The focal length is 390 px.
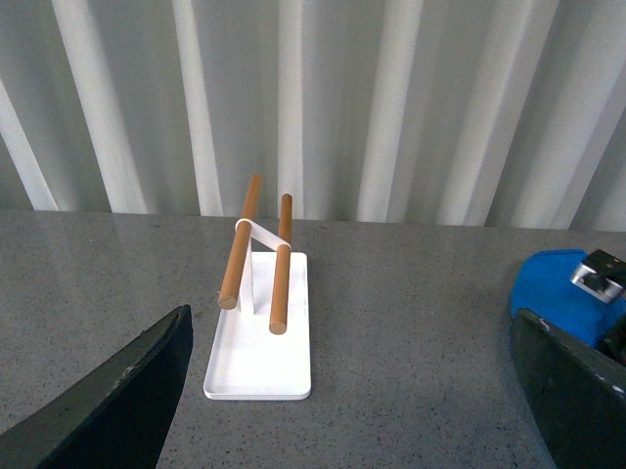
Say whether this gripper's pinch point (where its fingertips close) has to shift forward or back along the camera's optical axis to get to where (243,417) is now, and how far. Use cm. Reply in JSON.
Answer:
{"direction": "forward", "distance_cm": 26.9}

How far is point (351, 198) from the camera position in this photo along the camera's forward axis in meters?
0.72

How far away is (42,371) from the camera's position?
1.337 feet

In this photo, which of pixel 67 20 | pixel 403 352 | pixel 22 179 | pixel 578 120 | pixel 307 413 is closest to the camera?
pixel 307 413

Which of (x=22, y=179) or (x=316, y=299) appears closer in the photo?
(x=316, y=299)

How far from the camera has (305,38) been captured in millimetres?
530

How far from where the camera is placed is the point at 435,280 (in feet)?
1.87

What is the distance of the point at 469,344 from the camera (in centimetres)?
46.6

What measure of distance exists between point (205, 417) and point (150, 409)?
32.8cm

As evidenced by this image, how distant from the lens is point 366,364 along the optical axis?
0.43m

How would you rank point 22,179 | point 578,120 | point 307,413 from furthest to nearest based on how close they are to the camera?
point 22,179 > point 578,120 > point 307,413

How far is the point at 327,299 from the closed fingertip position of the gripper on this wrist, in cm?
42.8

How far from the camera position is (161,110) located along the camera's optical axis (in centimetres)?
63.3

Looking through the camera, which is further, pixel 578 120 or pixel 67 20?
pixel 578 120

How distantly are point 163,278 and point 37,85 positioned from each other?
0.37m

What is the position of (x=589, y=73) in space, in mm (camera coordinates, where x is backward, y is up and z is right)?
(-567, 244, 405)

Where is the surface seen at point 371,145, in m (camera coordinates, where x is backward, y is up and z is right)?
(-0.641, 0.156, 0.096)

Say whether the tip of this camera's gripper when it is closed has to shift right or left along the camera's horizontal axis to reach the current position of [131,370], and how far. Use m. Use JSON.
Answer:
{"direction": "left", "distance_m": 0.043}

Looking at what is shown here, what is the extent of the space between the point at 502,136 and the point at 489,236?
6.93 inches

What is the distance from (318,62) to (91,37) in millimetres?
314

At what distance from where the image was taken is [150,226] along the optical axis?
2.223ft

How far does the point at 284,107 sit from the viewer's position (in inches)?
23.81

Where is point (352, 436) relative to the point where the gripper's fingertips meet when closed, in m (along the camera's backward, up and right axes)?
(-0.258, -0.160, 0.028)

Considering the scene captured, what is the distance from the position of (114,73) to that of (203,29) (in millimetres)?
157

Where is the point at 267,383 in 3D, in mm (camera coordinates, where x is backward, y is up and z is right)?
(-403, -148, -47)

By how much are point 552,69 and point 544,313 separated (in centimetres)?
38.2

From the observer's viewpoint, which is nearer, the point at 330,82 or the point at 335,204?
the point at 330,82
